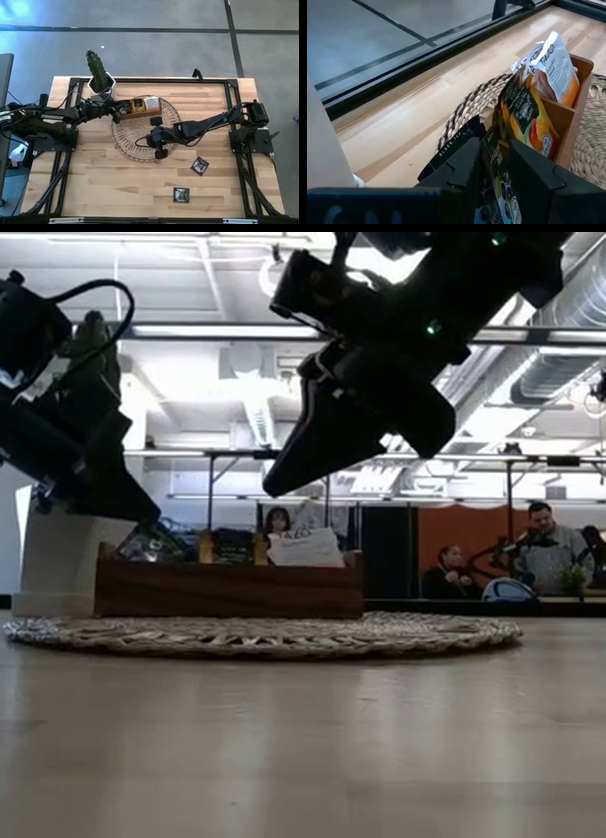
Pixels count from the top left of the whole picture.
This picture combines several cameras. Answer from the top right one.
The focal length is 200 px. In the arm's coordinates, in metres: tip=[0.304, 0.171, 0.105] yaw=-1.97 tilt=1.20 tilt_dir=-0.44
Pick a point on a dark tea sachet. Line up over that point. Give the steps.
Dark tea sachet: pixel (496, 177)
Going straight down, the gripper lands at: (492, 176)
Gap right in the image ≈ 0.003 m
Gap up in the image ≈ 0.000 m
Image right, in the arm's axes = (cos(yaw), sin(yaw)) = (cos(-1.97), sin(-1.97)) = (-0.389, -0.921)
Image up, in the arm's axes = (-sin(yaw), cos(yaw)) = (0.921, -0.389)
Move = gap right × image right + gap up × image up = 0.003 × (-0.389, -0.921) + 0.000 × (0.921, -0.389) = (-0.001, -0.003) m
Goal = tip + move = (0.304, 0.171) + (-0.001, -0.003) = (0.303, 0.168) m
Length of the move = √((-0.001)² + (-0.003)²) = 0.003 m
Lined up already (within 0.02 m)? 0.003 < 0.02, so yes
